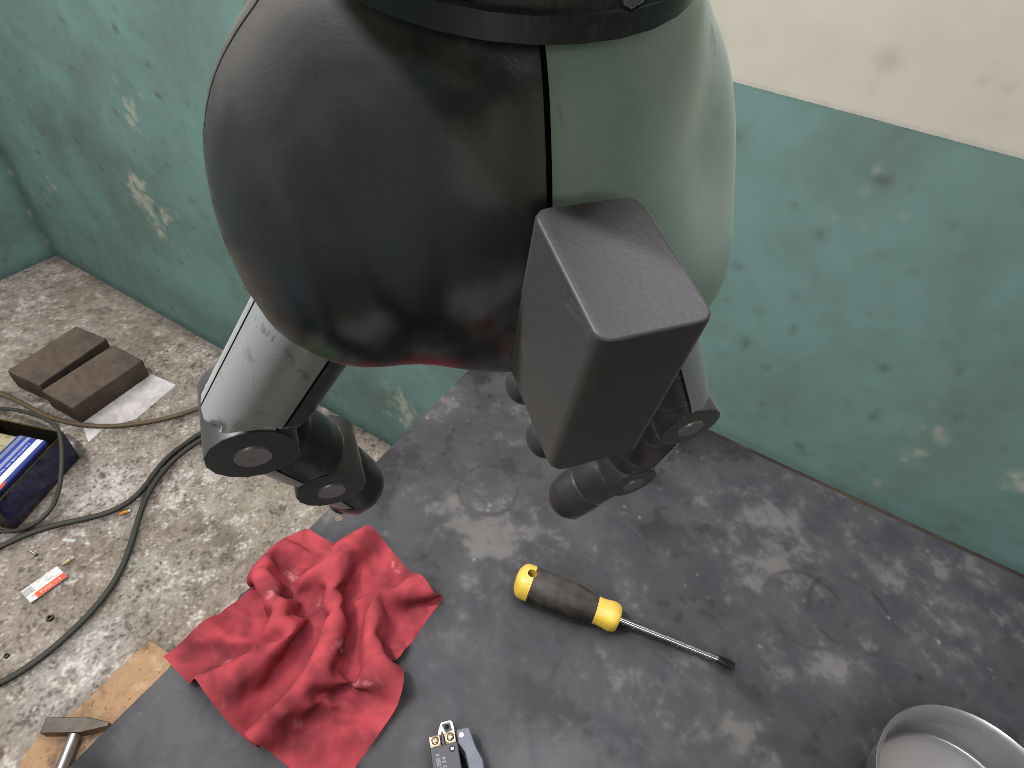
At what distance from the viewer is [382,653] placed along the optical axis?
0.53 meters

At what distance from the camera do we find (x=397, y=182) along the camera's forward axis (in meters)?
0.08

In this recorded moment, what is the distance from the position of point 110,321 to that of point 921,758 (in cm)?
202.8

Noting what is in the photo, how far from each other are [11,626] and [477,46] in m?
1.53

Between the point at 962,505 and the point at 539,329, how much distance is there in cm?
95.9

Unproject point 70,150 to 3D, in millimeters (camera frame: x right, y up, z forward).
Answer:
(-1093, 578, 1532)

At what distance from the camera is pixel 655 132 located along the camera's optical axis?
0.264 feet

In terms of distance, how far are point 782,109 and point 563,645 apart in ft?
1.94

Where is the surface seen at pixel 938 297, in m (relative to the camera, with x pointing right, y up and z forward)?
(0.472, 0.096, 0.685)

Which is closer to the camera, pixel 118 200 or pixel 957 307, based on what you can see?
pixel 957 307

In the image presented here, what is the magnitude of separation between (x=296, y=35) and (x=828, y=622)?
0.69 metres

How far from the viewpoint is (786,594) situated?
2.063 ft

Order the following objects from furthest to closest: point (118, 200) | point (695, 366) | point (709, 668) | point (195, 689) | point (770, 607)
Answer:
point (118, 200) > point (770, 607) > point (709, 668) > point (195, 689) > point (695, 366)

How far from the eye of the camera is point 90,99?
135.2 cm

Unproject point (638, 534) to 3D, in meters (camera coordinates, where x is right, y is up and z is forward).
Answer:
(0.136, -0.162, 0.665)

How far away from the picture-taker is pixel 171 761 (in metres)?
0.49

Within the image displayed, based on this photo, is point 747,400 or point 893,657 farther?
point 747,400

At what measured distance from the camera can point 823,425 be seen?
0.86 metres

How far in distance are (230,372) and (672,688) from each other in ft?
1.79

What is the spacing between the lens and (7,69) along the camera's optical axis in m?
1.46

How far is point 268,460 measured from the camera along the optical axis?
149 mm

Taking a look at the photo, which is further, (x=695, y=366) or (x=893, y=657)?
(x=893, y=657)

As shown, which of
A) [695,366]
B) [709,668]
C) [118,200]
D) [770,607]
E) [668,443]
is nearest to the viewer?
[695,366]
